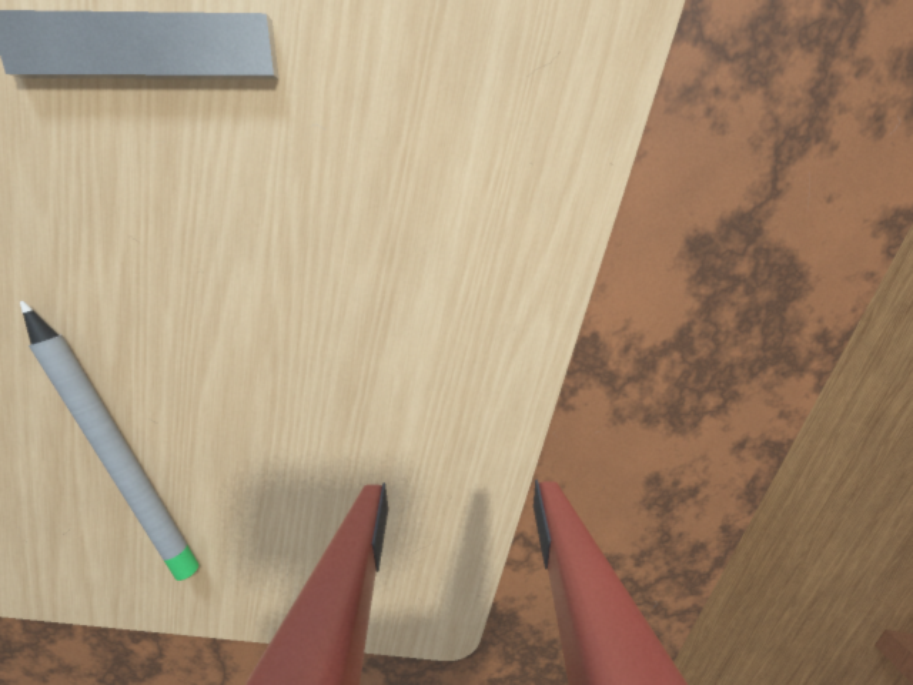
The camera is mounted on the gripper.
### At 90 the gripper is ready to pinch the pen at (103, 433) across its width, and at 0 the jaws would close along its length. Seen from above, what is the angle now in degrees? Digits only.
75

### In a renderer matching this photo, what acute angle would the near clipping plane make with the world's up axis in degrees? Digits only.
71

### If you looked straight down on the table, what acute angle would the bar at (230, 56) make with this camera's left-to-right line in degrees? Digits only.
1

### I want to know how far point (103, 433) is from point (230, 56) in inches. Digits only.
5.7

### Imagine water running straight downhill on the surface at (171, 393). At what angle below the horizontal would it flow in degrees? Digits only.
0

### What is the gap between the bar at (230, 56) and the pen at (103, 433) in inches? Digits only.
2.9

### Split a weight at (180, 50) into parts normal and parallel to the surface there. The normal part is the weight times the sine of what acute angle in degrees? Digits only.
90

